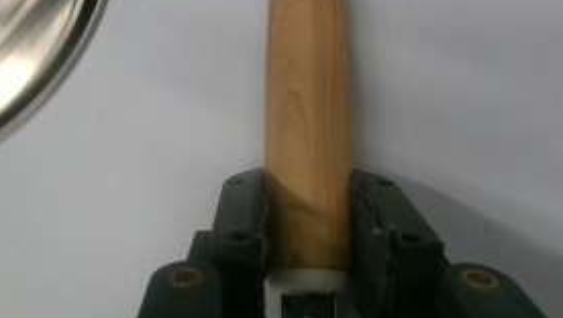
(1) Okay, point (357, 96) versus point (72, 45): which one's closer to the camera?
Solution: point (357, 96)
(2) Is point (274, 153) at a shallower depth than point (353, 37)?
Solution: yes
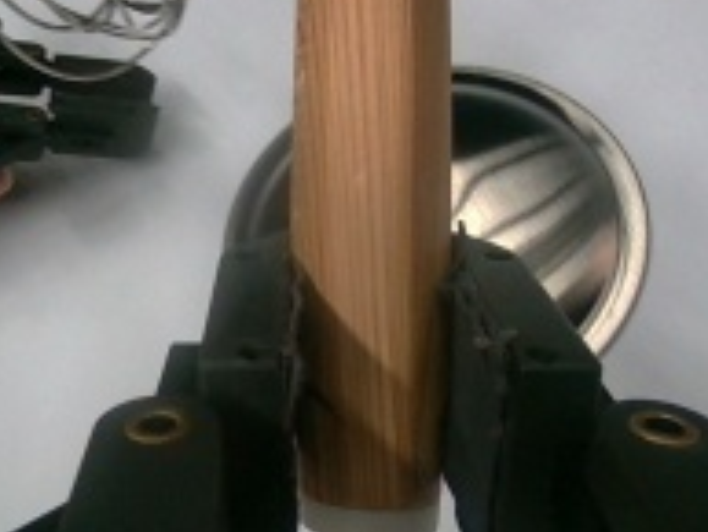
(3) Okay, point (552, 269) versus point (541, 350): which one's closer to the camera?
Solution: point (541, 350)
